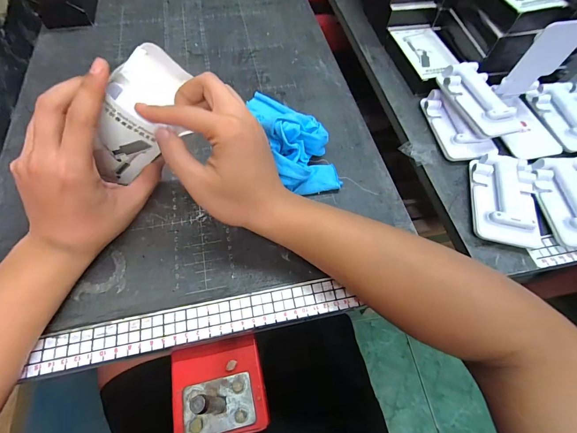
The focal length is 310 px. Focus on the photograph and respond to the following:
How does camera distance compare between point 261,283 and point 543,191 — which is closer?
point 261,283

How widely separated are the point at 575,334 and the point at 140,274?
0.362 meters

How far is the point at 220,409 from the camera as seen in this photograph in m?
0.263

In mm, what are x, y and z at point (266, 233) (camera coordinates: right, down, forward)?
(-19, 14, 267)

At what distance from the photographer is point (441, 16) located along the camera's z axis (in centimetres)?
47.3

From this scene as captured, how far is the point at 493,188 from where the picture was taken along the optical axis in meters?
0.344

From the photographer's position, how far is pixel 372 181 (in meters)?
0.366

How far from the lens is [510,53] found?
0.427 metres

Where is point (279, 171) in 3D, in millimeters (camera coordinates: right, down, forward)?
(-9, -48, 332)

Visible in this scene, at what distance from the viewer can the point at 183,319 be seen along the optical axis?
11.07 inches

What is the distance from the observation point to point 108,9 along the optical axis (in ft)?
1.722

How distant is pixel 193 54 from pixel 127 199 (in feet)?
0.976

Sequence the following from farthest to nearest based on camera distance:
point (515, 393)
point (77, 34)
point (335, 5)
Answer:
point (335, 5) → point (77, 34) → point (515, 393)

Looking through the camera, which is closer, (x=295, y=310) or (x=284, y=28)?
(x=295, y=310)

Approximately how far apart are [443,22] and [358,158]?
0.284 m

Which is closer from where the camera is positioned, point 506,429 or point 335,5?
point 506,429

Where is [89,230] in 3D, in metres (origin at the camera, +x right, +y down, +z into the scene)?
(-0.172, 0.012, 0.266)

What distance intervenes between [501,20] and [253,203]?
1.276 feet

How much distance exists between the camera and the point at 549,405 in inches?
7.87

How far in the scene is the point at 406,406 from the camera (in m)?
0.957

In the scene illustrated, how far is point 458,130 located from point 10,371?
19.84 inches

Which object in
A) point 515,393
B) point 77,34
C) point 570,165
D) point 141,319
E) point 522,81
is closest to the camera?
point 515,393

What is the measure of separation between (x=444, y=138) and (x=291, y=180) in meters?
0.207
